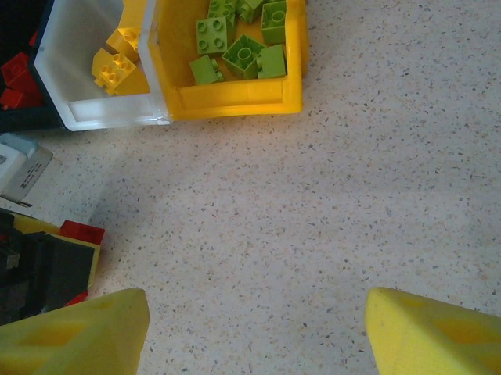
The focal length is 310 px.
Moving straight along its axis, the tool tip reaches the level of the yellow bin at (173,35) after 22.9 centimetres.
The Euclidean distance from the gripper fingertips to the red lego at (88,233) is 24.6 centimetres.
Depth-wise, along the approach, the green lego at (240,56) lies in front of the fingers by 24.5 centimetres.
You point straight at the yellow bin at (173,35) after moving 7.1 centimetres to the left and 7.6 centimetres up.
For the TCP to aim directly at the green lego at (240,56), the required in-plane correction is 1.3 centimetres to the left and 5.8 centimetres up.
